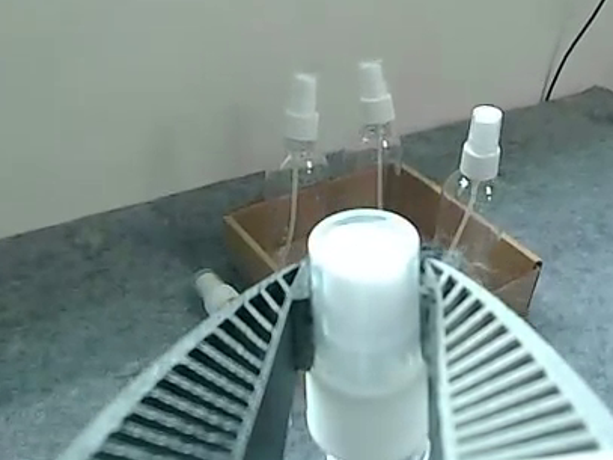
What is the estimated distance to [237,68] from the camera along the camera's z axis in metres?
0.532

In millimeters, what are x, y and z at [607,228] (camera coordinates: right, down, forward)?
(242, -1, 536)

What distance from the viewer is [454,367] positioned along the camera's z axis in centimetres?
10.5

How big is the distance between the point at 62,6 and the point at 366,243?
390 mm

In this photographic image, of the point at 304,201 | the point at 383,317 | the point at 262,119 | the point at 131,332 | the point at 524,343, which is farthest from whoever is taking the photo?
the point at 262,119

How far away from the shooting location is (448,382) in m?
0.103

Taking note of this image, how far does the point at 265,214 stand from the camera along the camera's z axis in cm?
49.3

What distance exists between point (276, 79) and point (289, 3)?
2.45 inches

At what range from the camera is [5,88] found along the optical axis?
0.461 metres

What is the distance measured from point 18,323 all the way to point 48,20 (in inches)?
7.68

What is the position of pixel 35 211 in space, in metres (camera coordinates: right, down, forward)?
(-0.200, -0.014, 0.519)

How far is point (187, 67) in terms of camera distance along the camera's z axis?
1.682ft

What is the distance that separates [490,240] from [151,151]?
0.269 m

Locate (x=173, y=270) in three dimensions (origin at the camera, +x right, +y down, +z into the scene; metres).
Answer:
(-0.092, 0.028, 0.486)

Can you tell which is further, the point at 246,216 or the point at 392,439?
the point at 246,216

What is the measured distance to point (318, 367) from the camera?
137 millimetres

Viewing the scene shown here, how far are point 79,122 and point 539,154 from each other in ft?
1.345

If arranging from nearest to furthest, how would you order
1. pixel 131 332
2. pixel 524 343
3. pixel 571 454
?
1. pixel 571 454
2. pixel 524 343
3. pixel 131 332

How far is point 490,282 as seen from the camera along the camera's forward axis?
463 mm

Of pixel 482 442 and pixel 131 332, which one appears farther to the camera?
pixel 131 332

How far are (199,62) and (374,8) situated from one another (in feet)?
0.516

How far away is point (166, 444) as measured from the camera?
94mm
